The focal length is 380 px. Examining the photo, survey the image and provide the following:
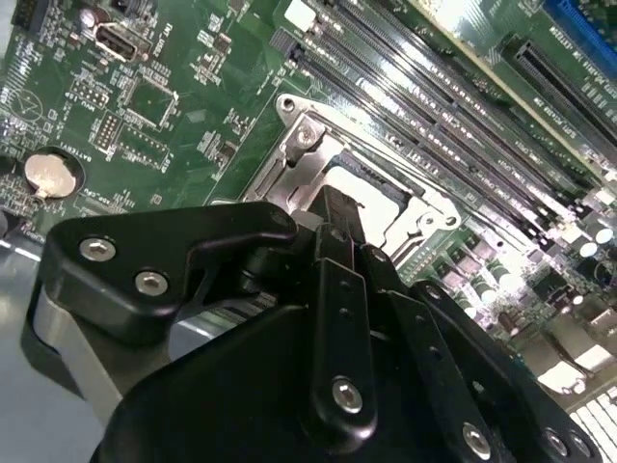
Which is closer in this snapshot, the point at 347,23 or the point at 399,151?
the point at 347,23

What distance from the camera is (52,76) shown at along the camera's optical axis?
0.146 meters

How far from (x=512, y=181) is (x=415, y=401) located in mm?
136

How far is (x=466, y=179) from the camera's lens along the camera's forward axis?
0.568 ft

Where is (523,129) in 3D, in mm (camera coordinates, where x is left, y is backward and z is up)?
(-95, -165, 43)

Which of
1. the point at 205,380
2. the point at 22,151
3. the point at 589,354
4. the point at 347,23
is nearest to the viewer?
the point at 205,380

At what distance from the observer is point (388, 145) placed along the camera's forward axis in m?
0.164

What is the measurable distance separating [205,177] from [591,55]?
6.51 inches

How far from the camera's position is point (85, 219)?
0.248ft

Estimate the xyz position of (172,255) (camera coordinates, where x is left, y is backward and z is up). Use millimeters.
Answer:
(28, -80, -5)

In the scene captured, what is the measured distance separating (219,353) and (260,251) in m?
0.040

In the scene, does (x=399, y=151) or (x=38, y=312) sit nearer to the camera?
(x=38, y=312)

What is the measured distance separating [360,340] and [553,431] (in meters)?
0.046

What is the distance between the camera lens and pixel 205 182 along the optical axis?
170 millimetres

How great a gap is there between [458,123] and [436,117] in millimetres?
10

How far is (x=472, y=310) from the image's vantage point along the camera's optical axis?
207mm

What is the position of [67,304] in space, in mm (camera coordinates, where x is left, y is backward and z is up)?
(44, -69, -14)

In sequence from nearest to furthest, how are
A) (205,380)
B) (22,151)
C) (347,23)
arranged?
(205,380) → (347,23) → (22,151)

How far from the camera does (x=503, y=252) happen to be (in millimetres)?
197

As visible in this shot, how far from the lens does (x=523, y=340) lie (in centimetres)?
22.3

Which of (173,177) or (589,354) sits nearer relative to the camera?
(173,177)

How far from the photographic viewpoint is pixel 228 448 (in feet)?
0.177
